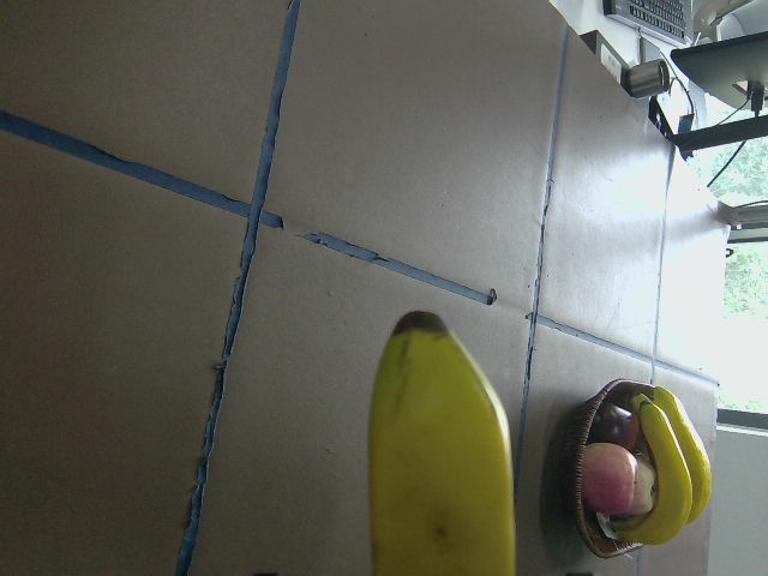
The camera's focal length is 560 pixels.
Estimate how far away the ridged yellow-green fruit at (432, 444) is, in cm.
11.7
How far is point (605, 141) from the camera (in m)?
0.818
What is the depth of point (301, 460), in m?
0.426
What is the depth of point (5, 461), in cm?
29.1
